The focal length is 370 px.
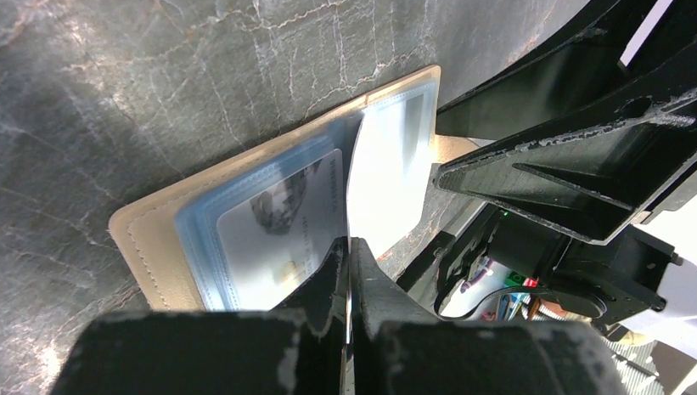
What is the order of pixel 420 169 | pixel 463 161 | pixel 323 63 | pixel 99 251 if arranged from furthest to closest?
pixel 420 169
pixel 463 161
pixel 323 63
pixel 99 251

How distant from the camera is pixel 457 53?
0.197 meters

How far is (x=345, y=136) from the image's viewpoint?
0.498 feet

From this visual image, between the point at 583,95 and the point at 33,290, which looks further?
the point at 583,95

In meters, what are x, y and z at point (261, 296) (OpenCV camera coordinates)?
(-0.036, 0.041, 0.152)

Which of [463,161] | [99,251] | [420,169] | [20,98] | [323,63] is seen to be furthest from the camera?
[420,169]

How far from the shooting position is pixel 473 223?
359mm

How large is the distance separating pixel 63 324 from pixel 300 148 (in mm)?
86

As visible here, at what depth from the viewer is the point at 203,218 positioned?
0.115 m

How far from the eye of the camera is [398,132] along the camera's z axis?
17.7 centimetres

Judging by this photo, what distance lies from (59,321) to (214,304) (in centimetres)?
4.7

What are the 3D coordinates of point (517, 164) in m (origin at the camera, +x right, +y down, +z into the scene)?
(0.073, -0.014, 0.156)

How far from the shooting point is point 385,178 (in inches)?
7.34

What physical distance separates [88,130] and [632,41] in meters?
0.208

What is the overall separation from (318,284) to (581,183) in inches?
4.97

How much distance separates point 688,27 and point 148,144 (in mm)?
194

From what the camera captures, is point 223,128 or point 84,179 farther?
point 223,128

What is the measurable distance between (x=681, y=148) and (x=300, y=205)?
0.141 m

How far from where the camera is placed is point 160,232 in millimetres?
106

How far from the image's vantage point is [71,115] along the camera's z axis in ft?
0.260

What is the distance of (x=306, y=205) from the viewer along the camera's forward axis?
15.2cm

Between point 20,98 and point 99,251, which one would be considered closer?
point 20,98

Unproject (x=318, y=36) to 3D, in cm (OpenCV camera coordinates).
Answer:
(-1.0, -5.3, 12.2)
